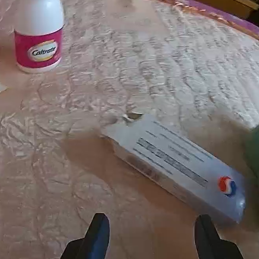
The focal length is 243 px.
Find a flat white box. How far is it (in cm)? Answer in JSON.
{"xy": [177, 169], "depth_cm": 17.8}
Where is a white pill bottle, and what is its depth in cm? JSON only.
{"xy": [39, 20], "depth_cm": 16.8}
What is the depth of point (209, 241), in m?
0.094
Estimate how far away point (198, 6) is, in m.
0.483
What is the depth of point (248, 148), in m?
0.236
